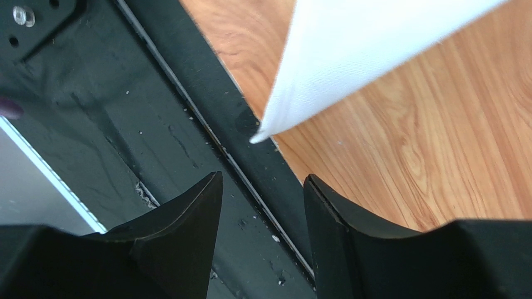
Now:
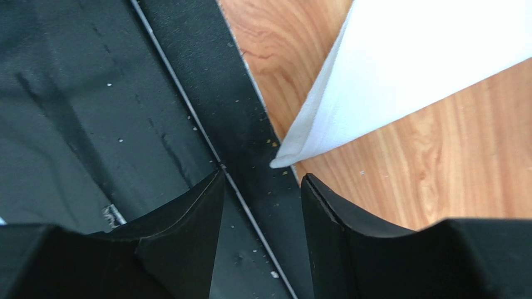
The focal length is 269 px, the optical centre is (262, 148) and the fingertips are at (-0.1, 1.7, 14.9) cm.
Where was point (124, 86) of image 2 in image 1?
[137, 92]
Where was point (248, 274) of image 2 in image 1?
[252, 238]
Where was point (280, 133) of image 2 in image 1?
[258, 113]
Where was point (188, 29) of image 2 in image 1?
[180, 42]
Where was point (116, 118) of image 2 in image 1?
[136, 116]
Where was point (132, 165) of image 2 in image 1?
[151, 150]
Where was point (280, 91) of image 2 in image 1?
[252, 80]
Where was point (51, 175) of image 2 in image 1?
[100, 162]
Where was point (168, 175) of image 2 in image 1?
[177, 156]
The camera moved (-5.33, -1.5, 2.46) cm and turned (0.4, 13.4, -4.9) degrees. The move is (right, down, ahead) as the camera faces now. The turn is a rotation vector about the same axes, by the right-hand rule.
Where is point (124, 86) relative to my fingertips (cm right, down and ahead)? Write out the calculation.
In image 1: (137, 92)
Lens distortion: small
With the camera's turn undone = (137, 92) rotated by (-0.4, -13.4, 4.9) degrees = (56, 71)
Parallax in x = 56 - 124 = -68 px
Pixels from centre = 56 - 262 = -206 px
Depth = (focal length * move right - pixels from centre * move ahead) / parallax = (269 * (-5.33) - (-206) * 2.46) / (-68) = (-1433.77 - (-506.76)) / (-68) = -927.01 / (-68) = 13.6 cm
Right of the camera = (x - centre x) * depth / focal length = (124 - 262) * 13.6 / 269 = -7.0 cm
Down from the camera = (y - centre y) * depth / focal length = (86 - 148) * 13.6 / 269 = -3.1 cm
Offset = (right, down, depth) - fingertips = (-7.0, -3.1, 13.6) - (-0.1, 1.7, 14.9) = (-6.9, -4.8, -1.3) cm
Would the fingertips close on that exact spot? no
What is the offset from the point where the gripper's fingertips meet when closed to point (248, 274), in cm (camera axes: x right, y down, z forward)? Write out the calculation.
In image 1: (252, 238)
Lens distortion: small
With the camera's turn undone = (252, 238) rotated by (-0.4, -13.4, 4.9) degrees = (179, 240)
Parallax in x = 179 - 248 = -69 px
Pixels from centre = 179 - 262 = -83 px
Depth = (focal length * move right - pixels from centre * move ahead) / parallax = (269 * (-5.33) - (-83) * 2.46) / (-69) = (-1433.77 - (-204.18)) / (-69) = -1229.59 / (-69) = 17.8 cm
Right of the camera = (x - centre x) * depth / focal length = (248 - 262) * 17.8 / 269 = -0.9 cm
Down from the camera = (y - centre y) * depth / focal length = (274 - 148) * 17.8 / 269 = 8.3 cm
Offset = (right, down, depth) - fingertips = (-0.9, 8.3, 17.8) - (-0.1, 1.7, 14.9) = (-0.8, 6.6, 2.9) cm
Would the fingertips close on that exact spot? no
